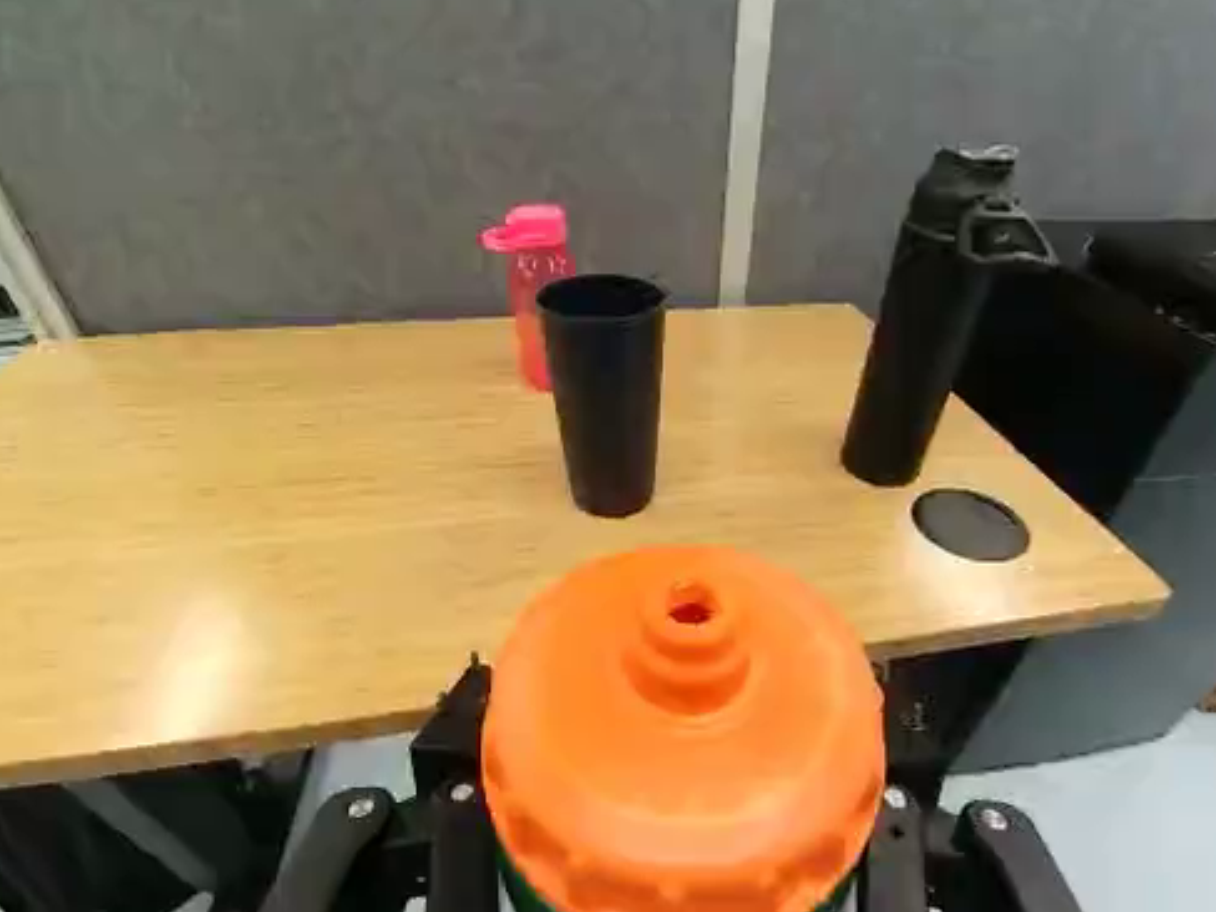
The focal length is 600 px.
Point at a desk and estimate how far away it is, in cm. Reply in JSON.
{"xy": [232, 514], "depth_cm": 47.5}
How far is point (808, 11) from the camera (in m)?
0.675
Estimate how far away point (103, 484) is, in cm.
49.8
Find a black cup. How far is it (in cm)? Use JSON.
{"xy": [604, 389], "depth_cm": 40.3}
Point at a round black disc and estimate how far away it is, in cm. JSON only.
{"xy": [970, 524], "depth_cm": 49.5}
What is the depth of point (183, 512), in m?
0.475
